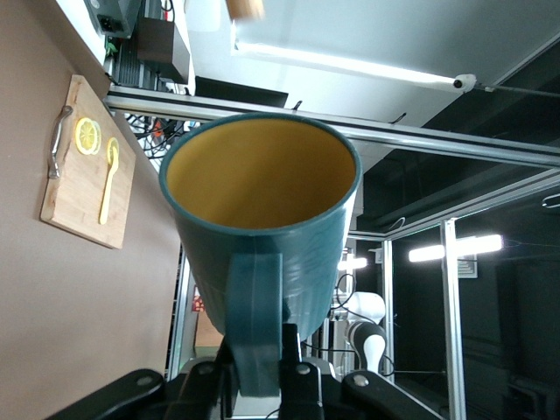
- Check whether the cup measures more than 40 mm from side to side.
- Yes
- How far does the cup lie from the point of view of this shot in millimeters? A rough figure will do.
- Roughly 180 mm
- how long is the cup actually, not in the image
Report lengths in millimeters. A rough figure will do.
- Roughly 109 mm
